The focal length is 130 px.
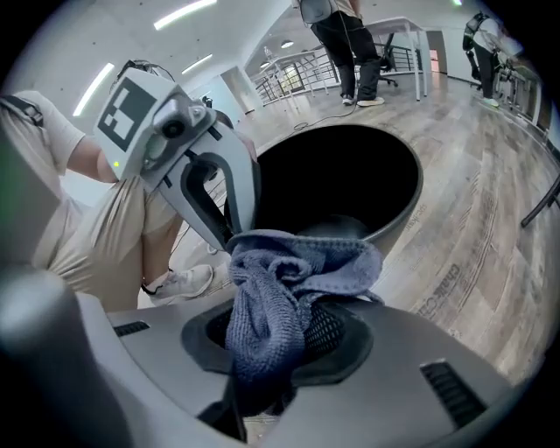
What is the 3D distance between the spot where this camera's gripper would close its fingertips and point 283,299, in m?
0.043

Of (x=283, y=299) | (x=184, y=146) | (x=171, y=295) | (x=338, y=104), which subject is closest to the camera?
(x=283, y=299)

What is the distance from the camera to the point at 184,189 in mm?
109

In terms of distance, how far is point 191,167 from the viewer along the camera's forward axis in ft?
0.343

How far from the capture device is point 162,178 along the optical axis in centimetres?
10.2

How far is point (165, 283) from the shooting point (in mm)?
348

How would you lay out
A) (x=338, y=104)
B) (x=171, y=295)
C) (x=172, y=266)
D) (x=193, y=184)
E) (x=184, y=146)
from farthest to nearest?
(x=338, y=104)
(x=172, y=266)
(x=171, y=295)
(x=193, y=184)
(x=184, y=146)

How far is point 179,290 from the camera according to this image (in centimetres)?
37.8

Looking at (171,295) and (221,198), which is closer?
(171,295)

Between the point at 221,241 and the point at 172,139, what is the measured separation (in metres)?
0.102

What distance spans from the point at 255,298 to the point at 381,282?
0.295 meters

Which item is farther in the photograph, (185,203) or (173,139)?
(185,203)

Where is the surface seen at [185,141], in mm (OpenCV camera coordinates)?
(-82, -71, 92)

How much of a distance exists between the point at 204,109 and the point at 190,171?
2.25 inches

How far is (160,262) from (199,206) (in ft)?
1.331

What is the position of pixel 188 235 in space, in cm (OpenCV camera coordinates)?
(-55.6, 8.9, 72.1)

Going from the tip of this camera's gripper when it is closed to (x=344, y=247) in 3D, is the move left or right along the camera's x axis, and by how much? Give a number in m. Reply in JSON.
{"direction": "right", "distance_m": 0.047}

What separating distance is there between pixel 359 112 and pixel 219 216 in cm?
128.4

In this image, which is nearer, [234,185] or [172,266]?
[234,185]

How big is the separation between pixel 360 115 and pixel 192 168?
46.12 inches

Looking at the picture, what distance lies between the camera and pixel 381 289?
0.724 ft

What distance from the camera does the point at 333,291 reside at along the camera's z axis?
6.5cm

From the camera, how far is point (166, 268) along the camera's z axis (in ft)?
1.206

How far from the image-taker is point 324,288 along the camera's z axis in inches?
2.66

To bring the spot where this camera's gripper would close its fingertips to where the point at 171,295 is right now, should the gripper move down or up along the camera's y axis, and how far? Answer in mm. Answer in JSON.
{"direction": "down", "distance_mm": 218}

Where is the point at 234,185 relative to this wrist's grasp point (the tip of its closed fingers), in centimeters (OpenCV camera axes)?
(-3.1, -8.3, 0.1)

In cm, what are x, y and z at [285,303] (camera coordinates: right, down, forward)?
(0.4, 4.4, 6.4)
